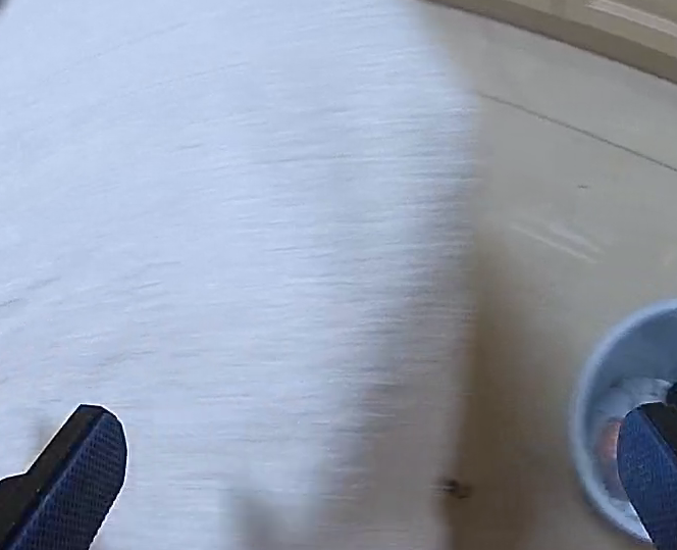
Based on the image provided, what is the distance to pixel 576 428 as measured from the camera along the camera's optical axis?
53.7 cm

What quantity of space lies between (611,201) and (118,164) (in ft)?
2.686

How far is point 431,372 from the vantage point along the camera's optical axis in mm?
173

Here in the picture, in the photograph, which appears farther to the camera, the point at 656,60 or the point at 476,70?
the point at 476,70

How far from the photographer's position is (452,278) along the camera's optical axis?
6.91 inches

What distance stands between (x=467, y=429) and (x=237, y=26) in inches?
27.51

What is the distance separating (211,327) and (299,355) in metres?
0.028

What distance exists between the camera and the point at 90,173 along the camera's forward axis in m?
0.208

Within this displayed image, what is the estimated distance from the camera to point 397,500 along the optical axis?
17.7cm

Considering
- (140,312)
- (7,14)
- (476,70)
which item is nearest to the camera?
(140,312)

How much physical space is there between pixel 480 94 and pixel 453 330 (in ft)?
2.897

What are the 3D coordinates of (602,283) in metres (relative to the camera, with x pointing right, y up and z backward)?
(0.367, -0.015, -0.829)

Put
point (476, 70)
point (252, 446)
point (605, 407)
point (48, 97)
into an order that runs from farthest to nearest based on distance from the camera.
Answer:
point (476, 70), point (605, 407), point (48, 97), point (252, 446)

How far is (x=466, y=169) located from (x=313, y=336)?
6.5 cm

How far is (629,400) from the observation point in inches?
28.58

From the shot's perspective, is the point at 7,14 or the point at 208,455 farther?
the point at 7,14

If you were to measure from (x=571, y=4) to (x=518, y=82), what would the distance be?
0.161 meters

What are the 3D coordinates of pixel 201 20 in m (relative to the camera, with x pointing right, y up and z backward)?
(-0.052, 0.094, -0.218)

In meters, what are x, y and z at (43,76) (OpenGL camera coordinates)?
(-0.127, 0.083, -0.240)

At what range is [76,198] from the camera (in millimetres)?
205

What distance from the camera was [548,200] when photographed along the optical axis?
0.893 m

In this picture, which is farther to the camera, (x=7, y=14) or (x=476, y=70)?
(x=476, y=70)

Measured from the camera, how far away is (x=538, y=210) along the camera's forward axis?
35.11 inches
